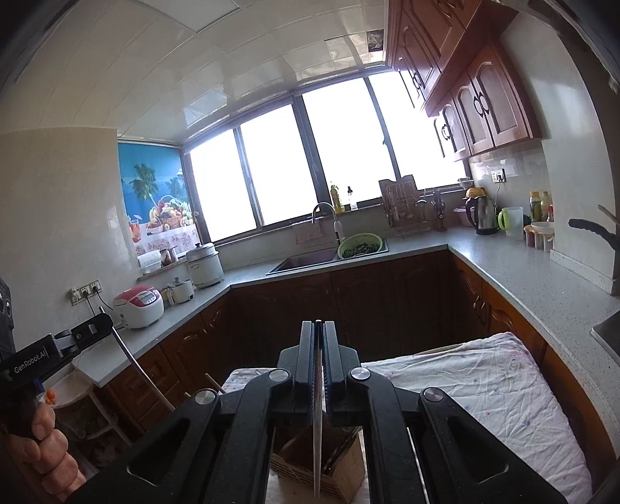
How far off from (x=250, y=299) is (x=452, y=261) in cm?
128.5

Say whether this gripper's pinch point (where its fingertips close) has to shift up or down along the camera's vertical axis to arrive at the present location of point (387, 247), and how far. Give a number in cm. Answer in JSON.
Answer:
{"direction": "up", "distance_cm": 14.9}

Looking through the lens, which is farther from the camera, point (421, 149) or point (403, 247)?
point (421, 149)

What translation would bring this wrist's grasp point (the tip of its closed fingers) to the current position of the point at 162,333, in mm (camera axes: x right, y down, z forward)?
(-761, 299, 848)

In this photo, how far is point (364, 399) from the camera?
0.233 ft

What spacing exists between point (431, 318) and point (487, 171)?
3.812ft

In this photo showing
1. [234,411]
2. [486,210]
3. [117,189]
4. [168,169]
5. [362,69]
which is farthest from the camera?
[168,169]

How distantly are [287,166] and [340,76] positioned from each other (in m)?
1.014

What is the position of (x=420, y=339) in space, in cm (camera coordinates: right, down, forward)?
(67.6, 46.9, 137.5)

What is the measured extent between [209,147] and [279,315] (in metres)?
1.899

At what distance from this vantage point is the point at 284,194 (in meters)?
2.124

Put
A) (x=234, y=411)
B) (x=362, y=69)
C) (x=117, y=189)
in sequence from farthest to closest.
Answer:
(x=362, y=69)
(x=117, y=189)
(x=234, y=411)

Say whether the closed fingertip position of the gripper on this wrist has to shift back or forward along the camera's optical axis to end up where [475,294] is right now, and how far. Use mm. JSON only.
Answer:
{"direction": "forward", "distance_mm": 728}

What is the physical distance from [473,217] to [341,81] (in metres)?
1.603

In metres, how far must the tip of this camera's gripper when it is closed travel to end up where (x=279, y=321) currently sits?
1.515

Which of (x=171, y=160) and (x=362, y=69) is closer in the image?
(x=362, y=69)

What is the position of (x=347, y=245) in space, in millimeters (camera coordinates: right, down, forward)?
(222, -143, 1653)

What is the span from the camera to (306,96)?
180.5 centimetres

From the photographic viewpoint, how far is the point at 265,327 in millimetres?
1631

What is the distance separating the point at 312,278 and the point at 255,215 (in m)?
1.111

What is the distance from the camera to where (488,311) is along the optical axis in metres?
0.732

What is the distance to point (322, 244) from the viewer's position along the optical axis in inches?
75.45

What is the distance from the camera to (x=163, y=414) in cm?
82.3

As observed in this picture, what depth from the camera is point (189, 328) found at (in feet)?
3.844

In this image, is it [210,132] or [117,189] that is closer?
[117,189]

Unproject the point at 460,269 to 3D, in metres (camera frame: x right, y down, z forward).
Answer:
(0.718, 0.015, 1.025)

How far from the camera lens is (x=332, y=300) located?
1447 mm
